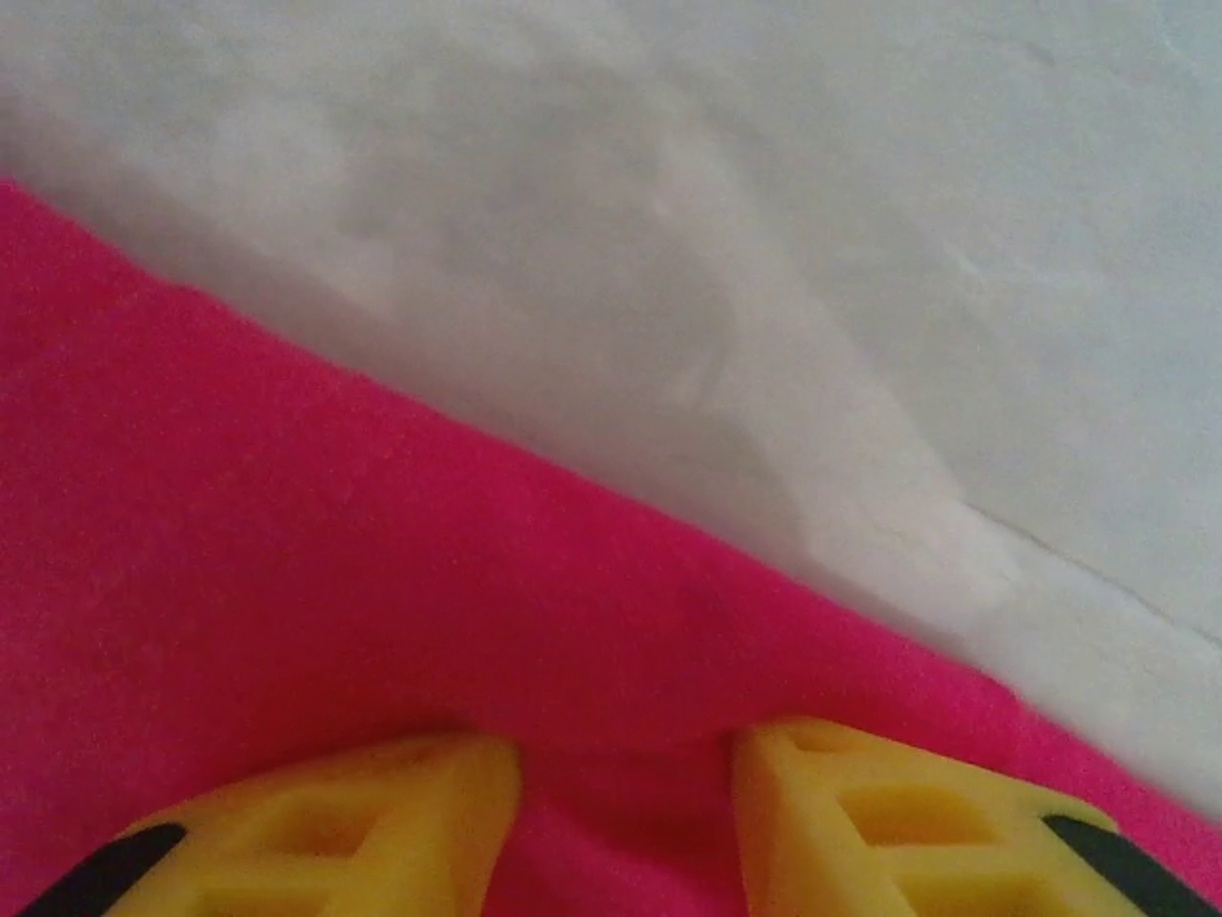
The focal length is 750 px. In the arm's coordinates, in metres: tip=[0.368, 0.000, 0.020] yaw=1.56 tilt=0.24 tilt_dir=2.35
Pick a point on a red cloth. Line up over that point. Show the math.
Red cloth: at (287, 574)
Going straight down, the gripper lands at: (606, 745)
Gap right in the image ~ -0.032 m
Gap up in the image ~ 0.030 m
Image right, in the arm's axes = (cos(yaw), sin(yaw)) = (cos(1.56), sin(1.56)) = (0.011, 1.000)
Image up, in the arm's axes = (-sin(yaw), cos(yaw)) = (-1.000, 0.011)
Move = gap right * image right + gap up * image up = -0.032 * (0.011, 1.000) + 0.030 * (-1.000, 0.011) = (-0.030, -0.032) m
Target = tip + move = (0.368, 0.000) + (-0.030, -0.032) = (0.338, -0.032) m
Length of the move = sqrt((-0.030)**2 + (-0.032)**2) = 0.044 m
Lined up before moving (within 0.02 m)? 0.044 >= 0.02, so no
